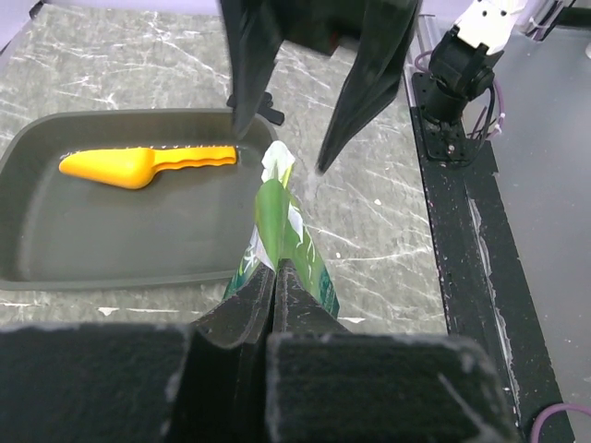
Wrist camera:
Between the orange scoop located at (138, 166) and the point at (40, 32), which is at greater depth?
The point at (40, 32) is more distant.
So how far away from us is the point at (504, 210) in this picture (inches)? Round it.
Close to 21 inches.
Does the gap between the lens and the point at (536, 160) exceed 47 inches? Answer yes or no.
no
